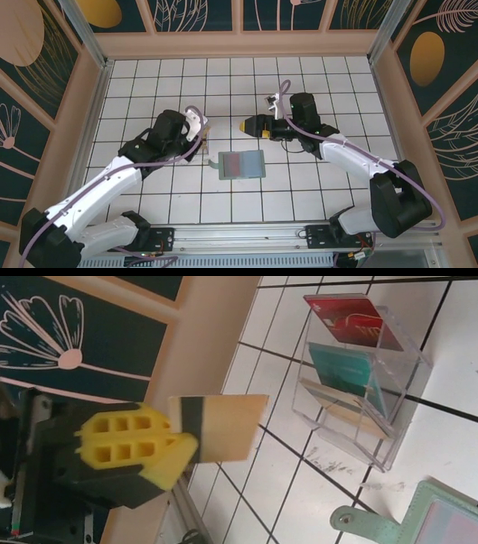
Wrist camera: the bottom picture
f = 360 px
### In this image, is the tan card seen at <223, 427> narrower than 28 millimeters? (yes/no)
No.

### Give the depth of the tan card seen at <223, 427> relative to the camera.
210 millimeters or so.

